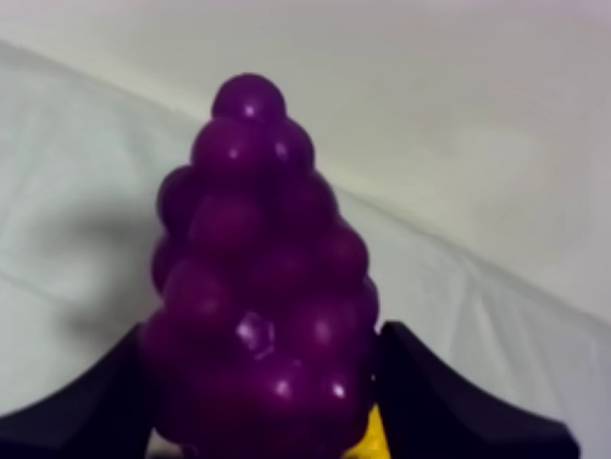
- Verify: the surface at (x=366, y=149) has smaller depth from the camera than the surface at (x=487, y=75). Yes or no?
- No
- camera to the surface at (x=66, y=380) distance pls
- 32.8 cm
- what is distance of the surface at (x=71, y=368) to the camera
- 33.2 cm
- Is the surface at (x=517, y=55) nearer the camera than the surface at (x=76, y=253) is? Yes or no?
- Yes
- camera to the surface at (x=0, y=338) distance pls
- 31.6 cm
- How far apart, point to point, are the surface at (x=76, y=253) and the surface at (x=366, y=149)?
- 26.5 cm
- Between the surface at (x=487, y=75) and the surface at (x=517, y=55), how far is it?
- 2.9 cm
